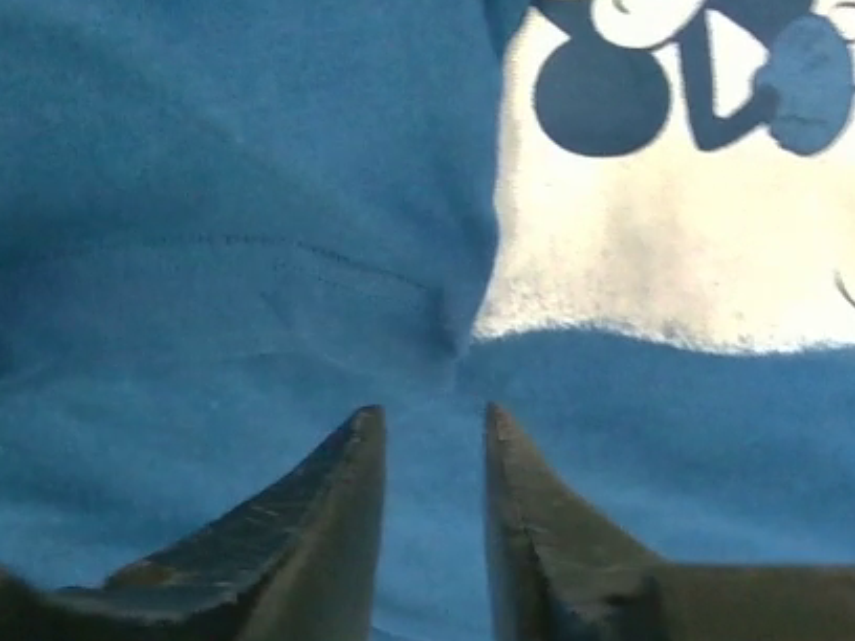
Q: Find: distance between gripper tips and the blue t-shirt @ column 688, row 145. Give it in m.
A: 0.076
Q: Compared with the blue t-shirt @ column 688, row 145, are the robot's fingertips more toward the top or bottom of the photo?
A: bottom
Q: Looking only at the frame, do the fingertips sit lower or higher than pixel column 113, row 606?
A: higher
